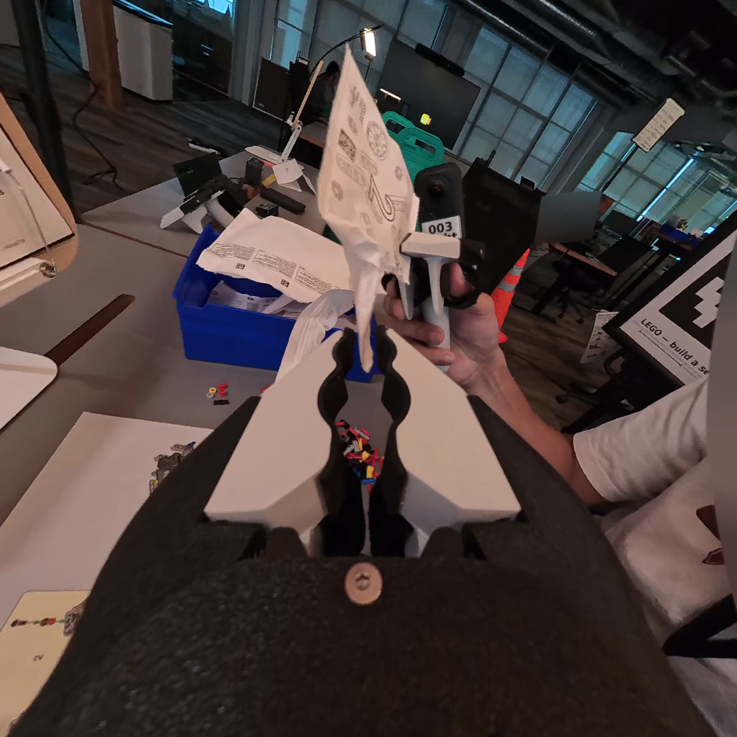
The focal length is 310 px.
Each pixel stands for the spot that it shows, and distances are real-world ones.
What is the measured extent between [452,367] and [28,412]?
0.421 m

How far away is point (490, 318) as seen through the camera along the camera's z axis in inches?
11.76

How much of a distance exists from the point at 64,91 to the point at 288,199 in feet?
12.996

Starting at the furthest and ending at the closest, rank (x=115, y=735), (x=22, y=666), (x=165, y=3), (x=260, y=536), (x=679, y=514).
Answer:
(x=165, y=3) → (x=679, y=514) → (x=22, y=666) → (x=260, y=536) → (x=115, y=735)

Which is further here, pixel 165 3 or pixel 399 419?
pixel 165 3

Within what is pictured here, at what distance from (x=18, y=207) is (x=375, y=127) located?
299mm

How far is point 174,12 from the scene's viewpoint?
4.460 metres

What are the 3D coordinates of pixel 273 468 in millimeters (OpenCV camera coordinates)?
(-22, 24, 73)

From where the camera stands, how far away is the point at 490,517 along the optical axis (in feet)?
0.209

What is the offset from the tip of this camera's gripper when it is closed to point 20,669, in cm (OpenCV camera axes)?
(-21.5, 20.0, 3.8)

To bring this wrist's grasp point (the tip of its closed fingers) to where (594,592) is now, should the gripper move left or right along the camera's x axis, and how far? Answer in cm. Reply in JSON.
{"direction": "right", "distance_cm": 3.8}

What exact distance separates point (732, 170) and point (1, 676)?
8.061m

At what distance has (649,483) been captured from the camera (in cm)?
37.8

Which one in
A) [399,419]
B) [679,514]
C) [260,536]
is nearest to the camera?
[260,536]

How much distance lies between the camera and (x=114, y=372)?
358mm

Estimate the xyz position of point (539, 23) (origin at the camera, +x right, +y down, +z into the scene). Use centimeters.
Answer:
(237.7, -478.8, 428.7)

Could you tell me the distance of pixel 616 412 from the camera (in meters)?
1.361

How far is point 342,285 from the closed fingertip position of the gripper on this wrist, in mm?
342

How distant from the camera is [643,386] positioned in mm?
1659

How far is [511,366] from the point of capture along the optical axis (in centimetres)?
231.7

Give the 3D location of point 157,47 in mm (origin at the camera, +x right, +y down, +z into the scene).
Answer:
(-2445, -3711, 3578)

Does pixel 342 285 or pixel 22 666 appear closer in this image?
pixel 22 666

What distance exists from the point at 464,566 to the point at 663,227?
5.204 metres

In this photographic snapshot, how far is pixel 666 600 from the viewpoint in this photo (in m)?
0.306

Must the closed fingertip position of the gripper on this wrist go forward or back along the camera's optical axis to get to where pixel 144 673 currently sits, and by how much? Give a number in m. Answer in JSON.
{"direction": "back", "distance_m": 0.112}

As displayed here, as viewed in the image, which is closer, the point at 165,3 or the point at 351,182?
the point at 351,182

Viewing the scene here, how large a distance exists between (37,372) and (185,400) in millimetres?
140
